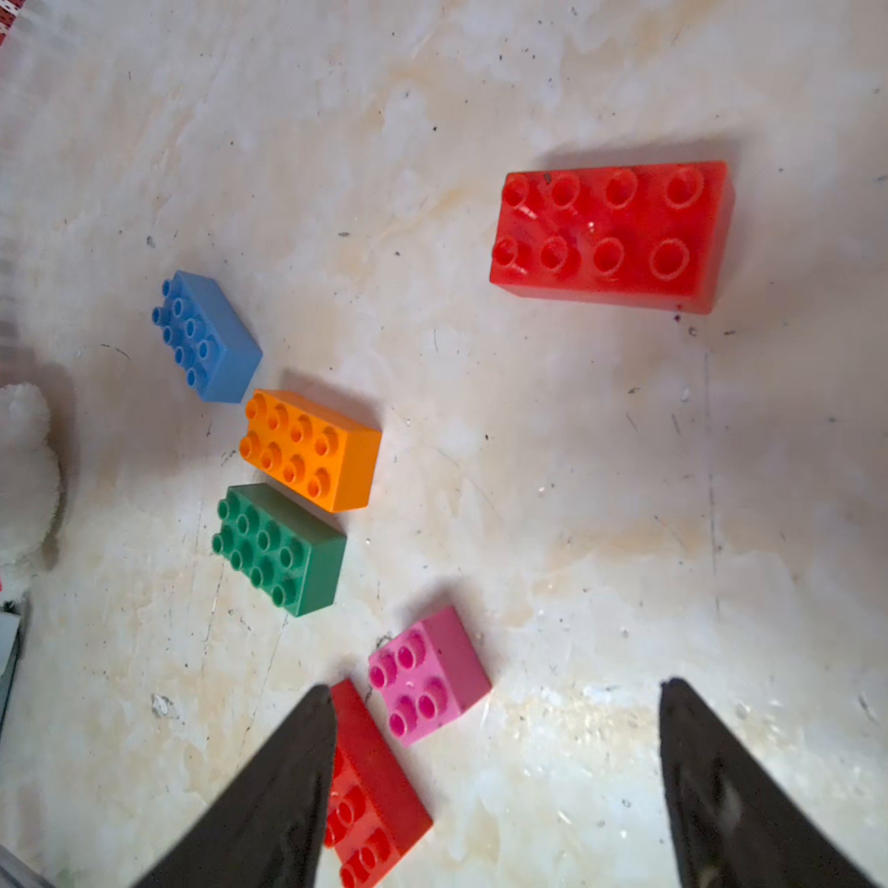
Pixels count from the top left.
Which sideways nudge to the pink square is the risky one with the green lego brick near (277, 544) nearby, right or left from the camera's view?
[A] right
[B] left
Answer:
[B]
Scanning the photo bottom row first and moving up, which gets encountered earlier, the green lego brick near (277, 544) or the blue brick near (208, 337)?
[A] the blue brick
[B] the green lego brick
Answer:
[B]
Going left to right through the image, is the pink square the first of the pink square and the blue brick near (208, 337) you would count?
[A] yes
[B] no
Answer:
[B]
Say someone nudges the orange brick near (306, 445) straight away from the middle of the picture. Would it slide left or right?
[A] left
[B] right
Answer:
[A]
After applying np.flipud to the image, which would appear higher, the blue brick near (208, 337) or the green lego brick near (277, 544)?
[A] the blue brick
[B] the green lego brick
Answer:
[B]
